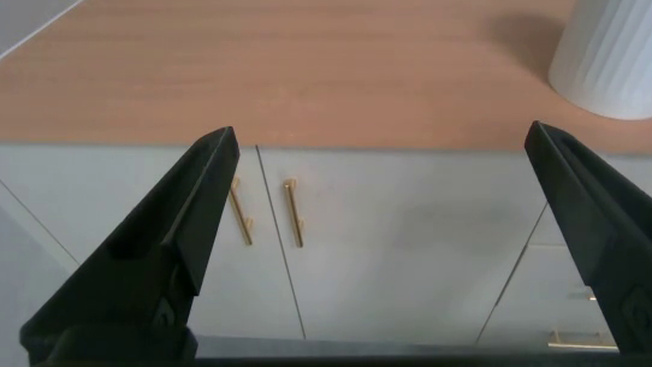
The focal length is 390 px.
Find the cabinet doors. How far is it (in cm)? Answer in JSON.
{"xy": [369, 247], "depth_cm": 64.1}
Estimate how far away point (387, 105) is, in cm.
50.2
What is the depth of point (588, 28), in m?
0.453
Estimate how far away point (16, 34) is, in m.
0.634
